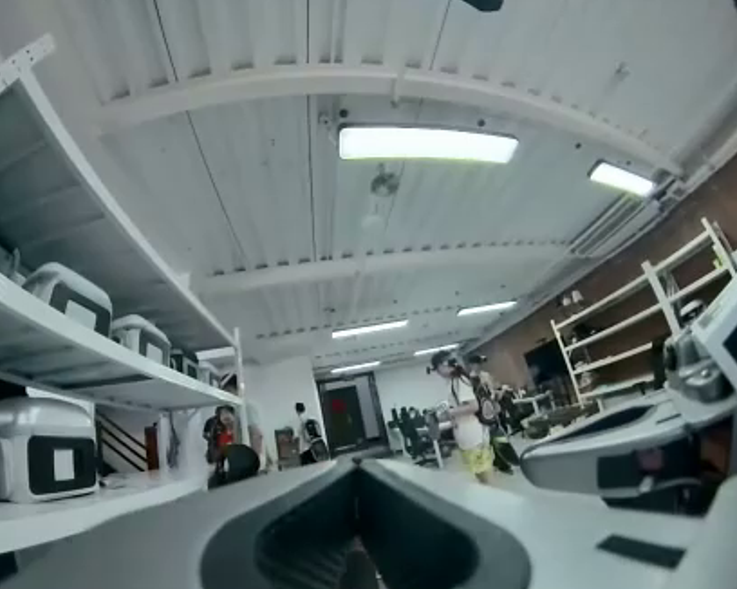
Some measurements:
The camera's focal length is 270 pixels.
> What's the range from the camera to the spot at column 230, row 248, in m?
About 2.402 meters from the camera.
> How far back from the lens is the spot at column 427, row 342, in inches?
Somewhere near 199.4 inches.
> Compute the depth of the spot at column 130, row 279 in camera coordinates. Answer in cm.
About 91.4 centimeters.
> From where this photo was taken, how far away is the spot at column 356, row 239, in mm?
It's roughly 2767 millimeters from the lens.
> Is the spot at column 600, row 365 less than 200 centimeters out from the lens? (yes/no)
no
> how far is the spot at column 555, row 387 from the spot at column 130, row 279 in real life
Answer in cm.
approx 597.4 centimeters
